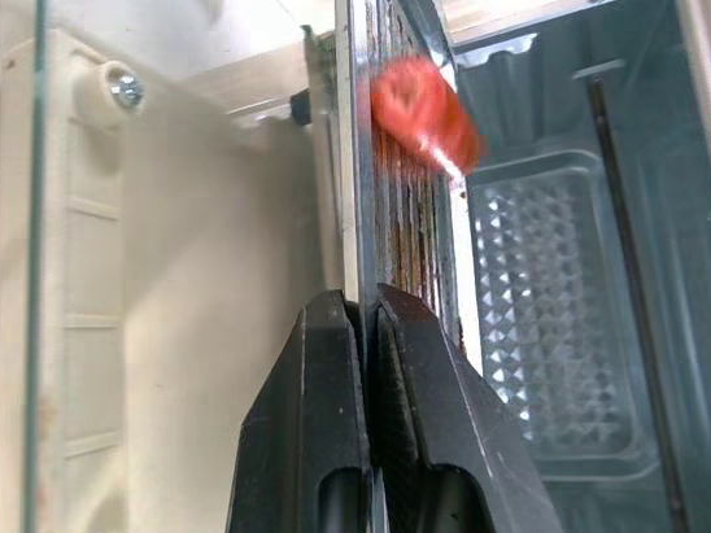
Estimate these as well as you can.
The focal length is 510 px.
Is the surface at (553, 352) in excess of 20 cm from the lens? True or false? true
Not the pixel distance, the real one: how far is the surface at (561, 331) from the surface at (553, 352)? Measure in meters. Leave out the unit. 0.016
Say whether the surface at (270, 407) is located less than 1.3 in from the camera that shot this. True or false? false
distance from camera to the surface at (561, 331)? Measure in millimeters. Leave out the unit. 358
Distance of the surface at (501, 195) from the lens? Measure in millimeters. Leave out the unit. 400
